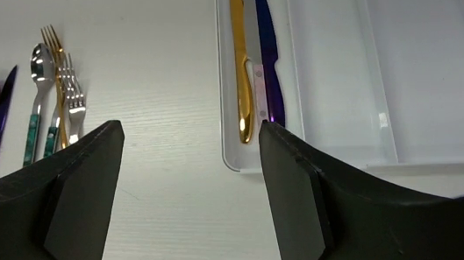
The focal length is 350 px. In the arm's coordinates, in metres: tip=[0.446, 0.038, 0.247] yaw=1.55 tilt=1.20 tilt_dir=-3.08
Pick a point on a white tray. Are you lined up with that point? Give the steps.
White tray: at (332, 46)
Where the gripper would land if lowered vertically: (240, 167)
Gap right in the image ≈ 0.107 m
Gap up in the image ≈ 0.132 m
Image right, in the arm's axes = (cos(yaw), sin(yaw)) = (cos(1.55), sin(1.55)) = (0.021, 1.000)
Image up, in the arm's axes = (-sin(yaw), cos(yaw)) = (-1.000, 0.021)
Move = gap right · image right + gap up · image up = 0.107 · (0.021, 1.000) + 0.132 · (-1.000, 0.021) = (-0.130, 0.110) m
Goal = tip + move = (0.446, 0.038) + (-0.130, 0.110) = (0.316, 0.148) m
Distance to move = √((-0.130)² + 0.110²) = 0.170 m
Lined up (within 0.02 m)? 0.170 ≥ 0.02, so no
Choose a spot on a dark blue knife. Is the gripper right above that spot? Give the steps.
Dark blue knife: at (268, 46)
Where the gripper would land if lowered vertically: (240, 167)
Gap right in the image ≈ 0.037 m
Gap up in the image ≈ 0.139 m
Image right, in the arm's axes = (cos(yaw), sin(yaw)) = (cos(1.55), sin(1.55)) = (0.021, 1.000)
Image up, in the arm's axes = (-sin(yaw), cos(yaw)) = (-1.000, 0.021)
Move = gap right · image right + gap up · image up = 0.037 · (0.021, 1.000) + 0.139 · (-1.000, 0.021) = (-0.138, 0.040) m
Goal = tip + move = (0.446, 0.038) + (-0.138, 0.040) = (0.308, 0.078) m
Distance to move = √((-0.138)² + 0.040²) = 0.144 m
Lined up (within 0.02 m)? 0.144 ≥ 0.02, so no
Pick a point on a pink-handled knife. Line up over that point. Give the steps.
Pink-handled knife: at (256, 59)
Where the gripper would land if lowered vertically: (240, 167)
Gap right in the image ≈ 0.021 m
Gap up in the image ≈ 0.123 m
Image right, in the arm's axes = (cos(yaw), sin(yaw)) = (cos(1.55), sin(1.55)) = (0.021, 1.000)
Image up, in the arm's axes = (-sin(yaw), cos(yaw)) = (-1.000, 0.021)
Move = gap right · image right + gap up · image up = 0.021 · (0.021, 1.000) + 0.123 · (-1.000, 0.021) = (-0.123, 0.024) m
Goal = tip + move = (0.446, 0.038) + (-0.123, 0.024) = (0.323, 0.062) m
Distance to move = √((-0.123)² + 0.024²) = 0.125 m
Lined up before the move (within 0.02 m)? 0.125 ≥ 0.02, so no
